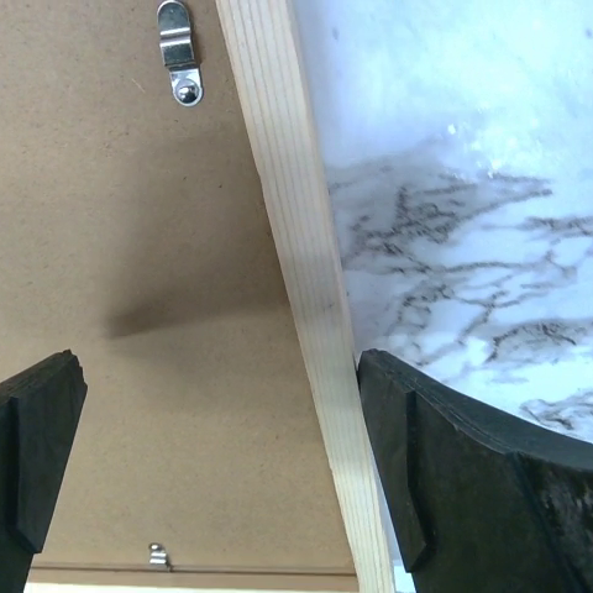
> How far from the camera would you say the small metal clip located at (x=174, y=21) is in millimetres? A rough figure will do.
118
> Find the left/right offset of the small metal clip located at (x=174, y=21) relative to the tips of the gripper. Measure in millimetres. A rough figure will do. Positive means right.
-9
